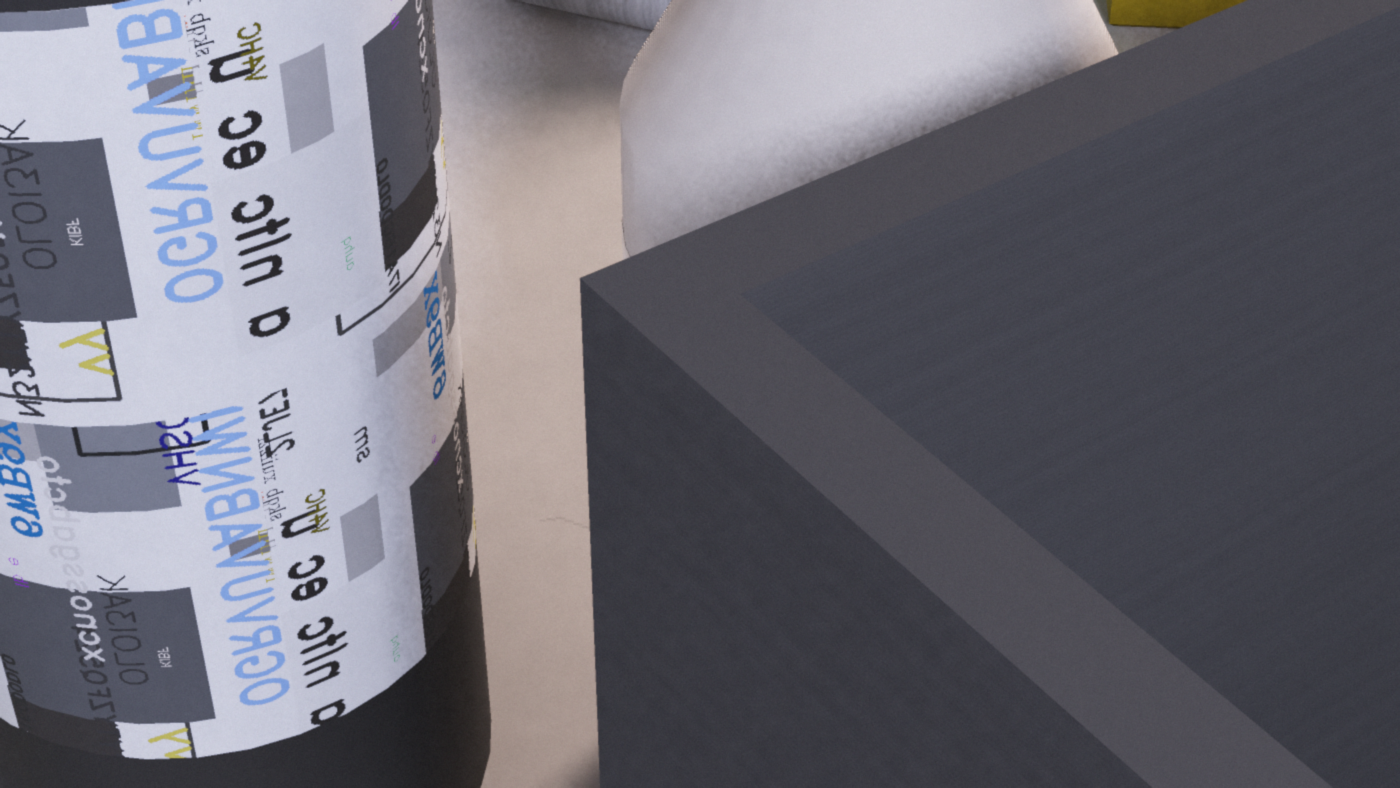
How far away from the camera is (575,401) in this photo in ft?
1.361

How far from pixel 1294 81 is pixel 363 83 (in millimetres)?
109

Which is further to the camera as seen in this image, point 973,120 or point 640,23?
point 640,23

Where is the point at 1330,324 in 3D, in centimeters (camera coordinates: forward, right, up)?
(21.0, 5.8, 0.6)

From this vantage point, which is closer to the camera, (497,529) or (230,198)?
(230,198)

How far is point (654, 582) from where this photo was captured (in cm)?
16.9

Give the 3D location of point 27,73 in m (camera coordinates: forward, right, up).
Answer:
(0.231, -0.068, 0.032)

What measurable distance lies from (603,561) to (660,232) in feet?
0.311

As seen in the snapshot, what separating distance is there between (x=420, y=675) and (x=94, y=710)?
44 millimetres

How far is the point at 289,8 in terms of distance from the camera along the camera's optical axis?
239 millimetres

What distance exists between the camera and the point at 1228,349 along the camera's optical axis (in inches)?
7.94

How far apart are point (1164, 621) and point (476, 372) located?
0.219 m

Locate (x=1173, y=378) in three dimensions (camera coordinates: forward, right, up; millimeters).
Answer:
(199, 41, 1)

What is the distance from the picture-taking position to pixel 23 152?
9.34 inches

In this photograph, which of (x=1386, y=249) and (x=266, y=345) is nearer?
(x=1386, y=249)

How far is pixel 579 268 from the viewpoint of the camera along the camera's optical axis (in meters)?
0.446

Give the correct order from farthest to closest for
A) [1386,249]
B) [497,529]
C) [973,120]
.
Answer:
[497,529], [1386,249], [973,120]

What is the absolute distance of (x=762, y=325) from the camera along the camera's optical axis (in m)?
0.156

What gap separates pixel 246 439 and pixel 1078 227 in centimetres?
12.2

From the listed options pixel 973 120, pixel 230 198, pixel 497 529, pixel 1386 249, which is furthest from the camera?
pixel 497 529

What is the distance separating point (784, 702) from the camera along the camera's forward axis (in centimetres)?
15.9

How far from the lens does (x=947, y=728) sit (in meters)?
0.141
